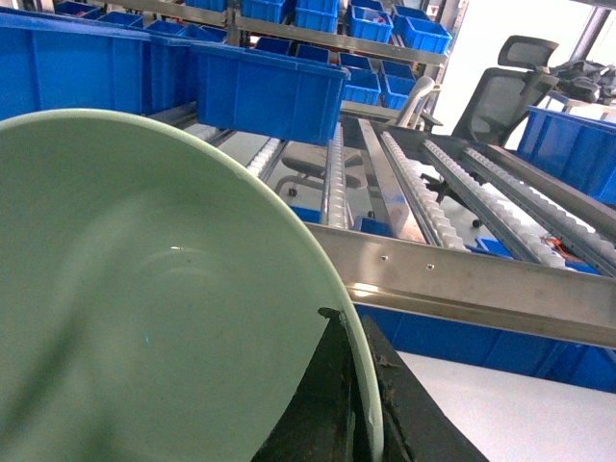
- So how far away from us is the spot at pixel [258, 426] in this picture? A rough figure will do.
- about 11cm
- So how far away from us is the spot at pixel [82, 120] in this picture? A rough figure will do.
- about 7cm
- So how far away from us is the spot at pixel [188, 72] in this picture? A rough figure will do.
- about 97cm
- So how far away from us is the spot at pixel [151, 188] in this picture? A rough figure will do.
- about 10cm
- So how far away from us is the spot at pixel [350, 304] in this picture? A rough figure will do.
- about 8cm
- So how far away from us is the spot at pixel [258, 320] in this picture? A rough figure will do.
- about 11cm
